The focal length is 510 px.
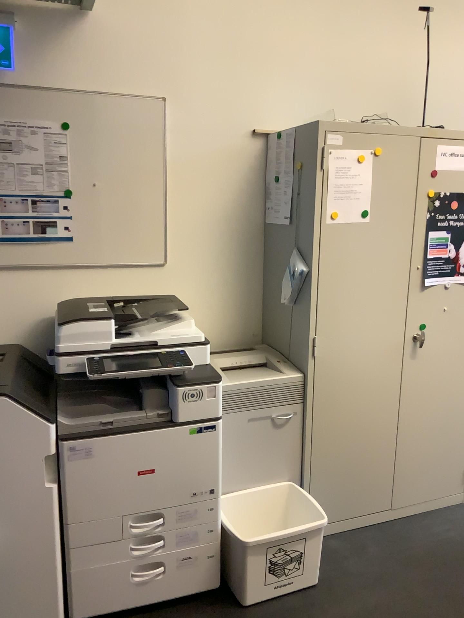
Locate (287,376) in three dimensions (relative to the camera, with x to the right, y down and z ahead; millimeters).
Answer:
(247, 325, 2246)

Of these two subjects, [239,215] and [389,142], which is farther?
[239,215]

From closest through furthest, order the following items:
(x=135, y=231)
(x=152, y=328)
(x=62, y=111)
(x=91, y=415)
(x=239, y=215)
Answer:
(x=91, y=415), (x=152, y=328), (x=62, y=111), (x=135, y=231), (x=239, y=215)

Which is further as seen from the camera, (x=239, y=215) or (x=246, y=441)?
(x=239, y=215)

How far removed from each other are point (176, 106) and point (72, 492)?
5.53 ft

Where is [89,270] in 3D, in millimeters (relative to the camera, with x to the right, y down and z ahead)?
(-646, -145, 2346)

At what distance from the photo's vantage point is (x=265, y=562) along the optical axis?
6.71ft

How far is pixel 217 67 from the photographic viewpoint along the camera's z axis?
2.39m

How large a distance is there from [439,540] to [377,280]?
1.28 meters

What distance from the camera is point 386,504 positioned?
8.48 ft

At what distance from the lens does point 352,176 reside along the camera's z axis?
2164mm

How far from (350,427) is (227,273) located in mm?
958

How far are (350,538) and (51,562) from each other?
1.36 metres

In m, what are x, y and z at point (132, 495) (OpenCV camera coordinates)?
(-0.36, 0.70, 1.88)

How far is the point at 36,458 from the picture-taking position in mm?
1738

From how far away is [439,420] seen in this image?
2607 millimetres

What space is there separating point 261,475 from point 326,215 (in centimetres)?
119

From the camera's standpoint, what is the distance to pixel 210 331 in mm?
2639

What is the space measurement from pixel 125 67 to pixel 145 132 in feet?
0.92

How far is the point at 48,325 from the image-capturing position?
2322 millimetres

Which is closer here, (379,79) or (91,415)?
(91,415)

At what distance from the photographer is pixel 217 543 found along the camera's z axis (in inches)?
80.6

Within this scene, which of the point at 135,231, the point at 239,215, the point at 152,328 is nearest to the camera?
the point at 152,328
